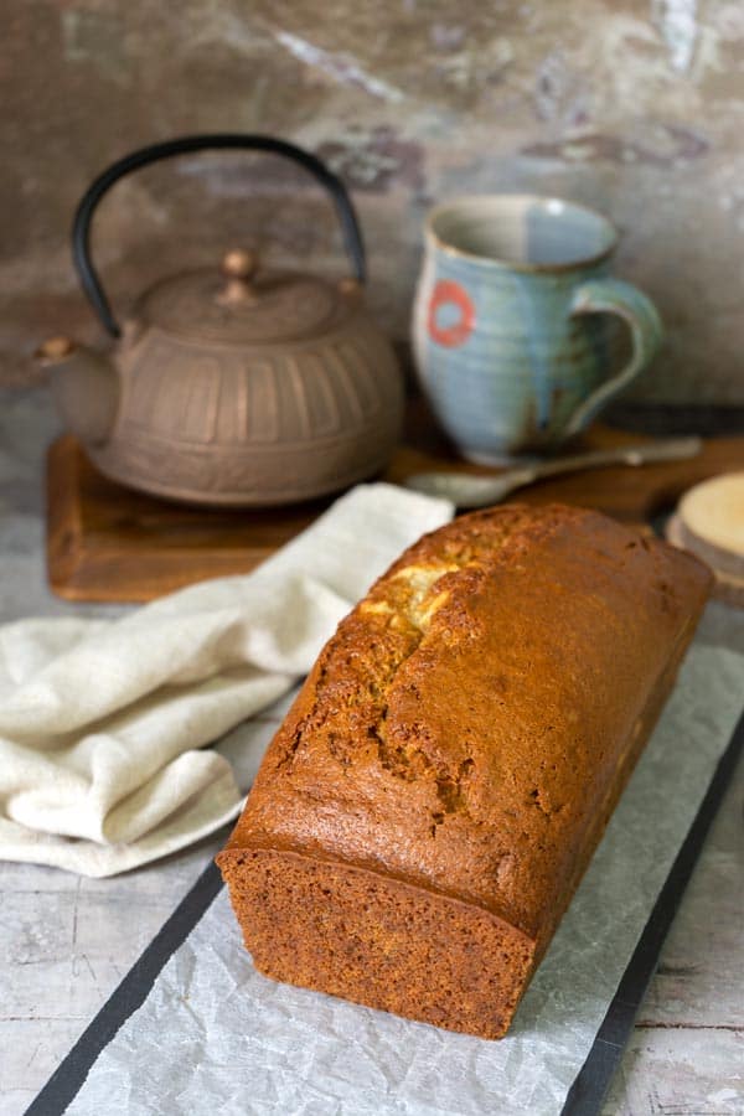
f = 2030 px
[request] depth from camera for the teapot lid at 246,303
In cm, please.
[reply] Roughly 87.6 centimeters.
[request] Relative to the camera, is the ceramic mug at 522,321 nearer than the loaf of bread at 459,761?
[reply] No.
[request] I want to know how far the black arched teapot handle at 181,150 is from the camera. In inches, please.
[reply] Roughly 34.1 inches.
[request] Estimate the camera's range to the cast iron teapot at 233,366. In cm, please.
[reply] Roughly 86.1 centimeters.
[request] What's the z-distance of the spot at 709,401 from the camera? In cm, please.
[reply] Roughly 103.6 centimeters.
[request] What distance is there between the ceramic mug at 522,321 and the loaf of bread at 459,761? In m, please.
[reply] Roughly 0.289 meters.
